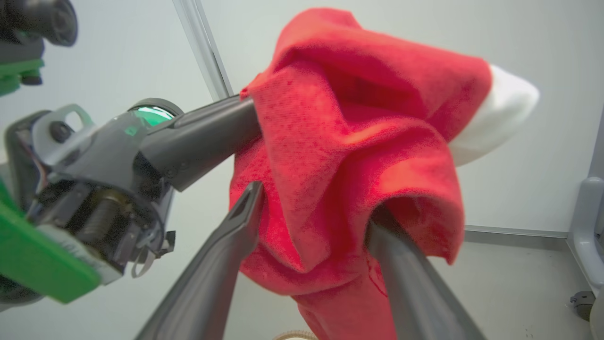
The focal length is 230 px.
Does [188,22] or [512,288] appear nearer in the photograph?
[512,288]

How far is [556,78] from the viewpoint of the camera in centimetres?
40.5

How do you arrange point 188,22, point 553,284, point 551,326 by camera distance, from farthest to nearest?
point 188,22
point 553,284
point 551,326

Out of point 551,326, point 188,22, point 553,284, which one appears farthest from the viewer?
point 188,22

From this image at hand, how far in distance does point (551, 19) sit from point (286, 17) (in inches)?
21.22

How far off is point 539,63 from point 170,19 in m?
0.86

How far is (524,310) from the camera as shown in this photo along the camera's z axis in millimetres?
471

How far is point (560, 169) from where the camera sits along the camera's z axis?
45.8cm

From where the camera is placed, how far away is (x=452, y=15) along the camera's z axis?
1.455 feet

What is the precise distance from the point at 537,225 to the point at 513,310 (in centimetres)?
20.4

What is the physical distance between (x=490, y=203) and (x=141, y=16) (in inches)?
37.43

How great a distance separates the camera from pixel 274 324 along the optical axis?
0.61 meters

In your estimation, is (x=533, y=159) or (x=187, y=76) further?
(x=187, y=76)

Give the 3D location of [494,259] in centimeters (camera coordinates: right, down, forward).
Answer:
(50.9, 23.7, 59.9)

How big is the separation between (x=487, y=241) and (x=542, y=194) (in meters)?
0.18

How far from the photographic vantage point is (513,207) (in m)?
0.53

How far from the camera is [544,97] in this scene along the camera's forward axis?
1.398ft

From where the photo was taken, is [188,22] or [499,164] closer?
[499,164]

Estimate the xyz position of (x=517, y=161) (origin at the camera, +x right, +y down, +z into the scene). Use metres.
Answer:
(0.470, -0.019, 0.494)

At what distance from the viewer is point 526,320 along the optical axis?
0.45 metres

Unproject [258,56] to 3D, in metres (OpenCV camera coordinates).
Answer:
(-0.131, -0.336, 0.685)

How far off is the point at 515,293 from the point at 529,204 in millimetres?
208

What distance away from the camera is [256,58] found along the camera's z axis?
692 millimetres
